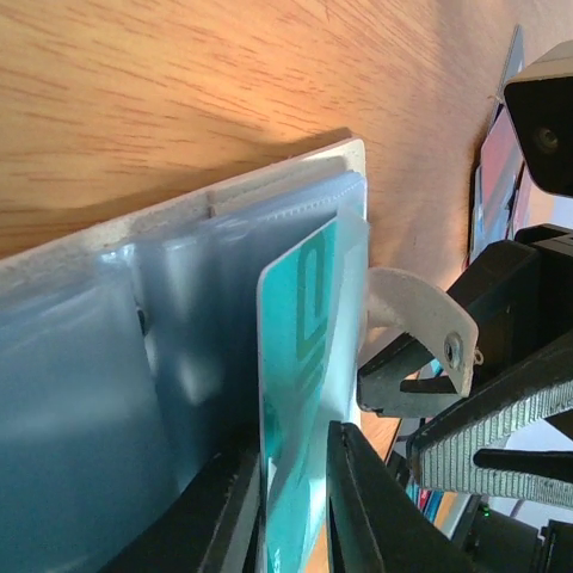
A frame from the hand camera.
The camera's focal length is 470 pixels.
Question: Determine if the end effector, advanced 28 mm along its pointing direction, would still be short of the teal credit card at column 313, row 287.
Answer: No

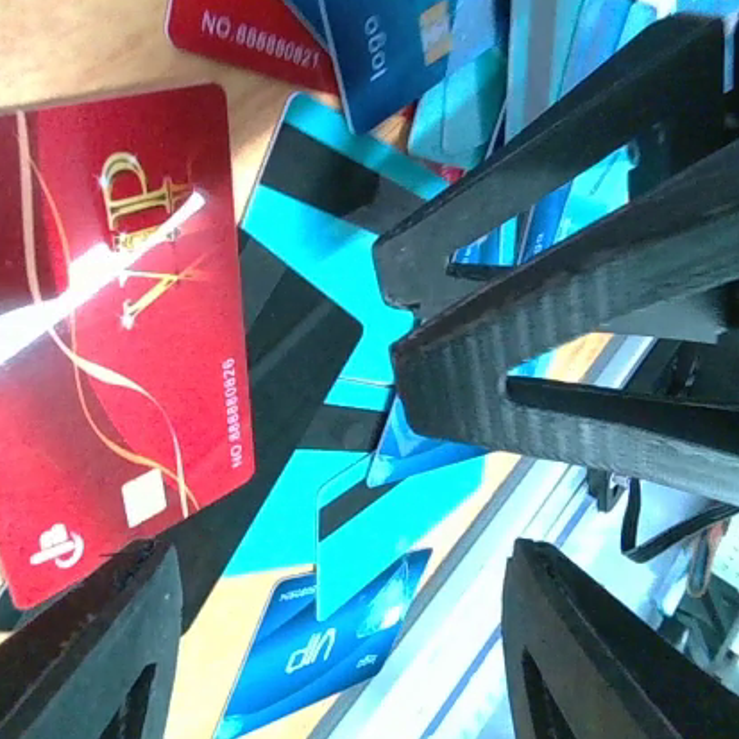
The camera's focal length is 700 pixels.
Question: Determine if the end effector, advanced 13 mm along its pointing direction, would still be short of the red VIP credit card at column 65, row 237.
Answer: Yes

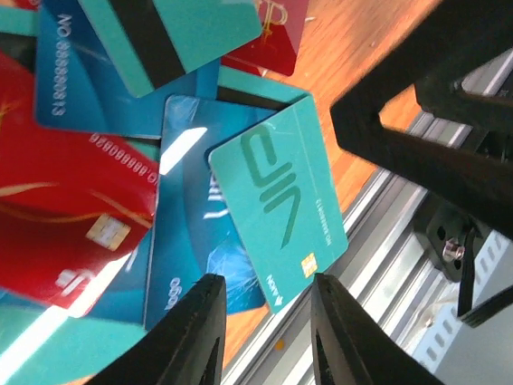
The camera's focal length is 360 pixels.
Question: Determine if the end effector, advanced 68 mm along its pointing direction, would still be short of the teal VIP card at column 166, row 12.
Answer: No

